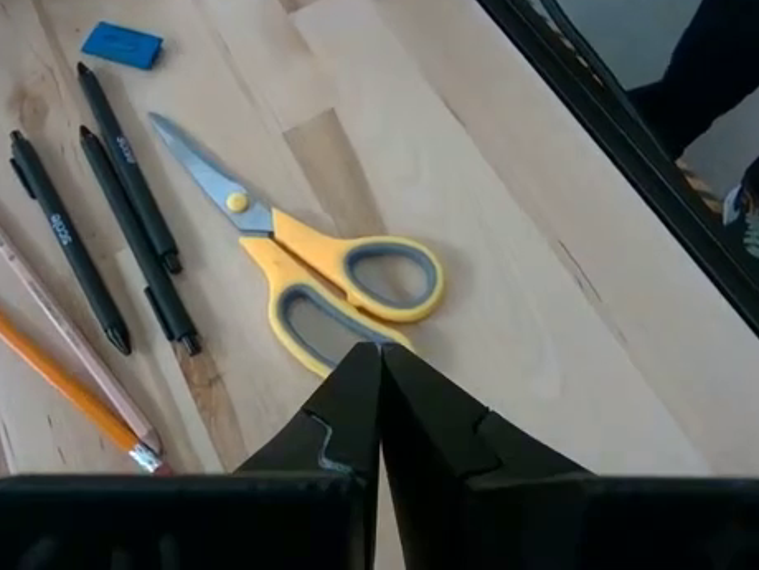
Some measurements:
Are my finger tips less than 60 mm off from the scissors at (302, 265)? True or false?
Answer:
False.
